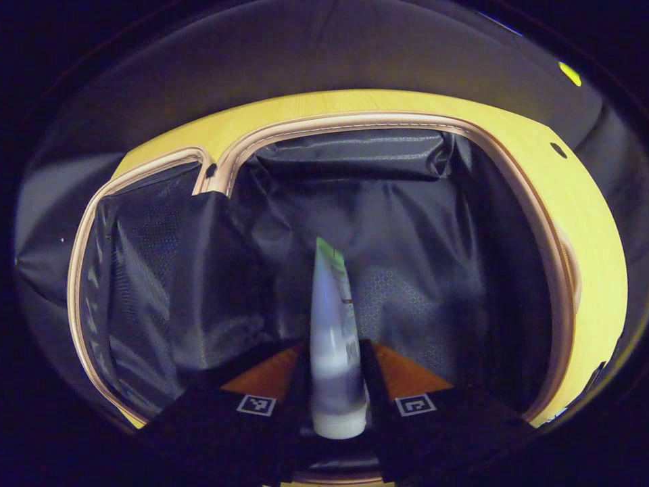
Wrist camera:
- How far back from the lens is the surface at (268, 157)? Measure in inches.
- 6.1 in
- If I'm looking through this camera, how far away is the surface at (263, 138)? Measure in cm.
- 14.5 cm
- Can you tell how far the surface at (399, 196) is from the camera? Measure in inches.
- 7.1 in
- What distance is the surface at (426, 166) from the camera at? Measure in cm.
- 16.3 cm
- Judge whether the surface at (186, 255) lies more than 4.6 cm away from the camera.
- Yes
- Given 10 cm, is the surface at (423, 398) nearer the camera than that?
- Yes
